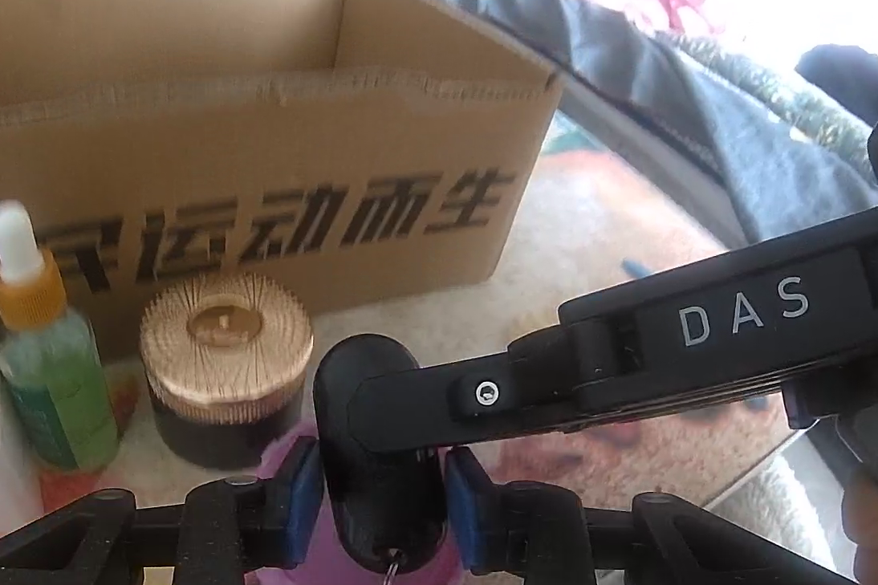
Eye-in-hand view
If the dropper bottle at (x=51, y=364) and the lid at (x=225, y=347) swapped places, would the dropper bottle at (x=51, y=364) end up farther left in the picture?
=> no
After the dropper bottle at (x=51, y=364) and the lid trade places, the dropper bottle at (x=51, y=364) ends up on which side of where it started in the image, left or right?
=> right
